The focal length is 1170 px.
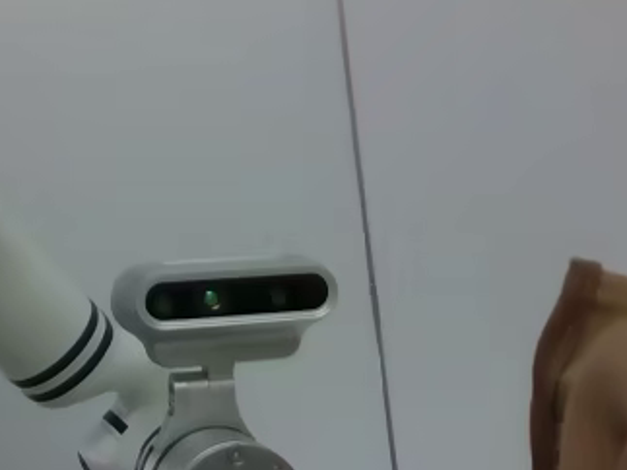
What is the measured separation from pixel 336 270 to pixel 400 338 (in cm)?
7.2

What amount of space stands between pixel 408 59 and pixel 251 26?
12.0 cm

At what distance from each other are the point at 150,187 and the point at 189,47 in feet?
0.350

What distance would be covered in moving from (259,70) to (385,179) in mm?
124

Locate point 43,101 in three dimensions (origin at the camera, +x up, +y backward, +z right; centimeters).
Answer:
(9.8, -87.0, -19.9)

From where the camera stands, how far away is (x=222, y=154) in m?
0.883

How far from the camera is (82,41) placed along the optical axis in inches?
34.36

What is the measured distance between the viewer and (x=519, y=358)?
35.78 inches

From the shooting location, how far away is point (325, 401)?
897 mm

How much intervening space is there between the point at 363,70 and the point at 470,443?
29.6 cm

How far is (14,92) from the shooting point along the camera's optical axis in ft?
2.847

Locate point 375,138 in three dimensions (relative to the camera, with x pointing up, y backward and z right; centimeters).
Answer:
(7.2, -89.5, 4.6)

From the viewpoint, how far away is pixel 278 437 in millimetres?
894

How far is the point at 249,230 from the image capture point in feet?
2.906

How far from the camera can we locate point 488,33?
35.51 inches

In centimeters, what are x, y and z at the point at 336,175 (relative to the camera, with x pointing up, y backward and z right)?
(4.4, -89.2, 1.7)

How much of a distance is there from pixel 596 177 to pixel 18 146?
435 millimetres

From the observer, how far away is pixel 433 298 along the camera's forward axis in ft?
2.957
